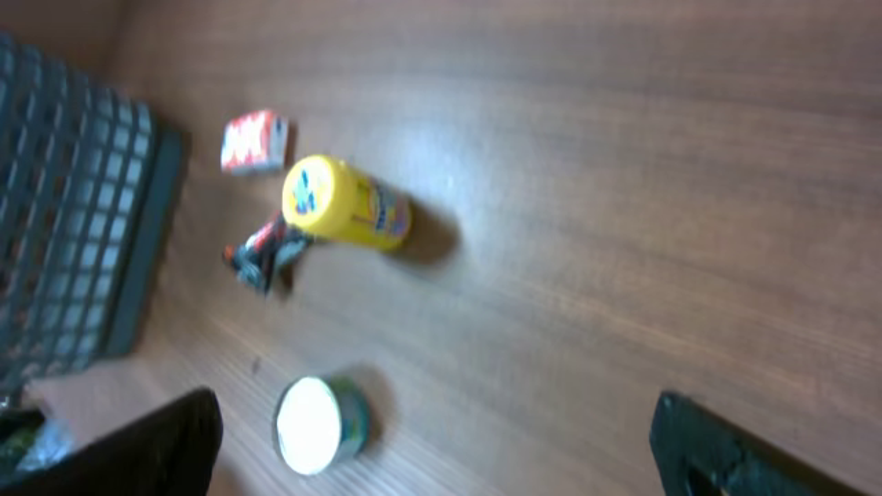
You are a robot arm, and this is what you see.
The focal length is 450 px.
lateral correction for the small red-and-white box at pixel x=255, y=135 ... left
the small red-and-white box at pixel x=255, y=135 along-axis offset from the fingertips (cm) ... 39
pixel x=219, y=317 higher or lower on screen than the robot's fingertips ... higher
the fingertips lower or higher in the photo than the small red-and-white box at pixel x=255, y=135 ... lower
